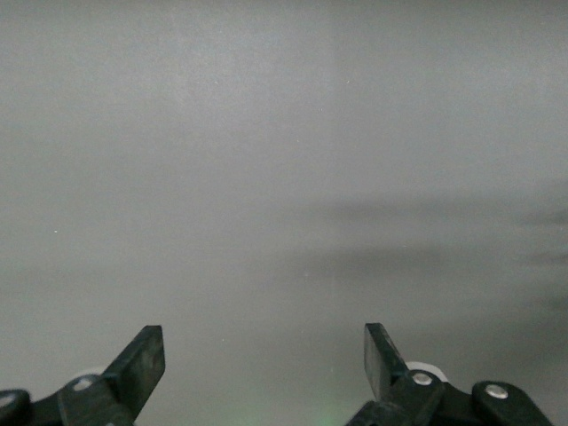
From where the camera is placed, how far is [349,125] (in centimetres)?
48.3

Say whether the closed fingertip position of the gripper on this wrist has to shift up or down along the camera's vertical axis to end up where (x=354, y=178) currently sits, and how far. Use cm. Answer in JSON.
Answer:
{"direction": "up", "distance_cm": 11.8}

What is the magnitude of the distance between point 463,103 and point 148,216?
484 millimetres

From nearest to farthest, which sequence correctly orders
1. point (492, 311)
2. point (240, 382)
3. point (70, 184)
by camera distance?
point (70, 184)
point (492, 311)
point (240, 382)

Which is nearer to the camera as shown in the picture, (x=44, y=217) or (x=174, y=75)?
(x=174, y=75)

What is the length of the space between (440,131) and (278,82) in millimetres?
238

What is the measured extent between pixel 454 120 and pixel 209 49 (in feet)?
1.15

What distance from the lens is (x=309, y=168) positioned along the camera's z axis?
499 mm

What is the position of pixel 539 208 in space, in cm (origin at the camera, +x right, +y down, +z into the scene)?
(37.5, -1.3, 50.7)

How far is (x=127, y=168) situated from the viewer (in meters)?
0.50

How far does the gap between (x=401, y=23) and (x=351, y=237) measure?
0.30 meters

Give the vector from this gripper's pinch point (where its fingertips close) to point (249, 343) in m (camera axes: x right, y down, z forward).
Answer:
(-0.052, 0.149, 0.410)

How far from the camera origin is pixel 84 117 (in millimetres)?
487

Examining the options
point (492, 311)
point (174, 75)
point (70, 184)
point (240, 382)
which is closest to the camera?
point (174, 75)

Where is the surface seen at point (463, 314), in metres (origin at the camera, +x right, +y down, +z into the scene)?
(0.286, 0.158, 0.553)

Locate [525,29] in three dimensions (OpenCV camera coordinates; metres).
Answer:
(0.313, -0.245, 0.448)

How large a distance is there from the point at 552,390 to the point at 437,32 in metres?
0.61

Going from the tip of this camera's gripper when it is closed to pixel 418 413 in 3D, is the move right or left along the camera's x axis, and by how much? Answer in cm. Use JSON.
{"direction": "right", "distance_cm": 4.4}

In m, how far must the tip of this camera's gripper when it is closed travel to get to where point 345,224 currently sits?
0.37

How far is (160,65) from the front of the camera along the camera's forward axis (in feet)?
1.53

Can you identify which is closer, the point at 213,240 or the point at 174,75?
the point at 174,75

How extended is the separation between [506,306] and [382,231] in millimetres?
243

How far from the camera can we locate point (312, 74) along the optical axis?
0.47m

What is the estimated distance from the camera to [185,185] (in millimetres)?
509

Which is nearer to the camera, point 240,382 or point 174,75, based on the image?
point 174,75

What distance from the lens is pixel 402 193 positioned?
505 mm

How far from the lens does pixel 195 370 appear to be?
59.1 cm
